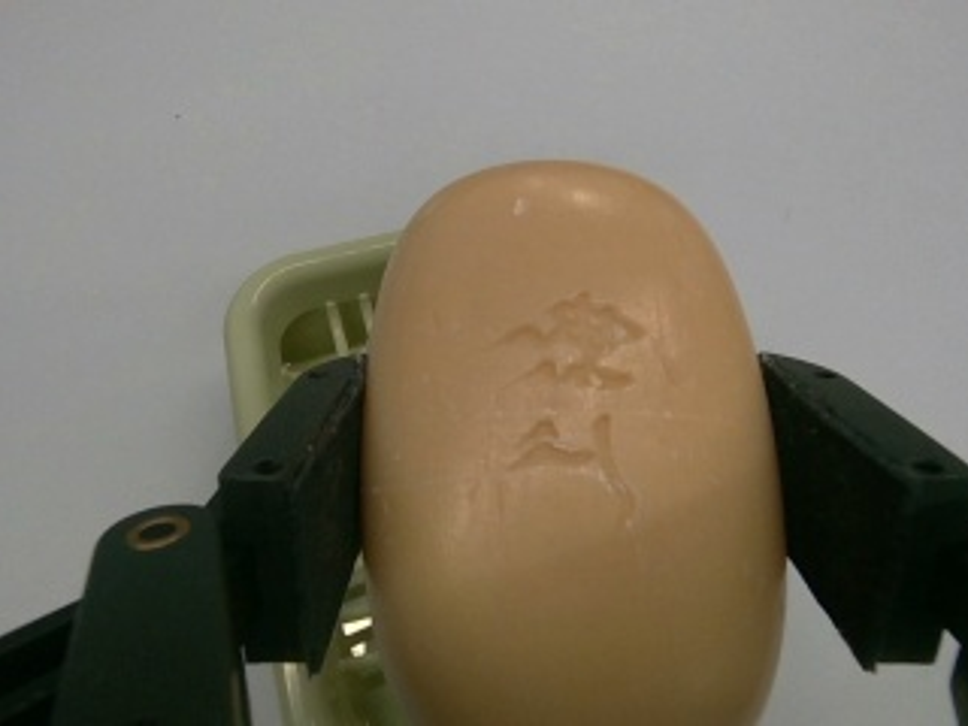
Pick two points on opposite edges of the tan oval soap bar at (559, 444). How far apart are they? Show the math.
True span ≈ 5.1 cm
Opposite edges: (367, 444), (769, 444)
Span in pixels = 769 − 367 = 402 px
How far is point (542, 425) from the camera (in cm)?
7.7
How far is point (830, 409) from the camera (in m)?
0.080
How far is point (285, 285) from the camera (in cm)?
16.2
